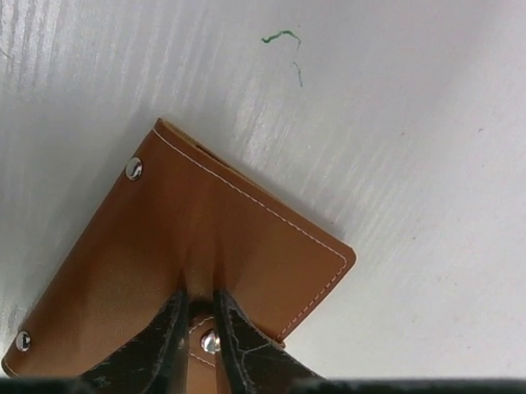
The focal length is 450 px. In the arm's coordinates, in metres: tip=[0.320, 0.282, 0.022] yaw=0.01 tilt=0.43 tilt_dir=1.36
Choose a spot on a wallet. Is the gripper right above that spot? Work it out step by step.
Wallet: pixel (189, 229)
Spot straight below the gripper: (199, 298)
Offset right in the image ≈ -0.003 m
Offset up in the image ≈ 0.027 m
Image right, in the arm's axes = (cos(yaw), sin(yaw)) = (cos(0.01), sin(0.01)) = (1.000, 0.010)
Image up, in the arm's axes = (-sin(yaw), cos(yaw)) = (-0.010, 1.000)
Move = offset right · image right + offset up · image up = -0.003 · (1.000, 0.010) + 0.027 · (-0.010, 1.000) = (-0.003, 0.027) m
Goal = tip + move = (0.320, 0.282) + (-0.003, 0.027) = (0.317, 0.309) m
Distance to move = √((-0.003)² + 0.027²) = 0.027 m
Lined up (within 0.02 m)? 0.027 ≥ 0.02, so no
